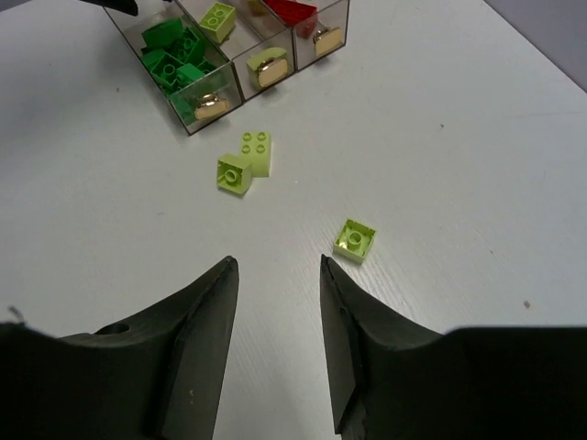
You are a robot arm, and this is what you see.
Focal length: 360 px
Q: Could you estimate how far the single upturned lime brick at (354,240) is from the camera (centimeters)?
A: Approximately 35.5 centimeters
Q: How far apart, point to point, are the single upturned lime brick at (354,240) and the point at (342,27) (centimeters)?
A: Approximately 27.1 centimeters
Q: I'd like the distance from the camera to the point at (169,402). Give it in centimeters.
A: Approximately 6.9 centimeters
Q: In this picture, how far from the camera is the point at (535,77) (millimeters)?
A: Approximately 424 millimeters
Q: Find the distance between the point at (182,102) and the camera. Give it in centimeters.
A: Approximately 38.5 centimeters
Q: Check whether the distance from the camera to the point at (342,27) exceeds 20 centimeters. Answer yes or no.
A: Yes
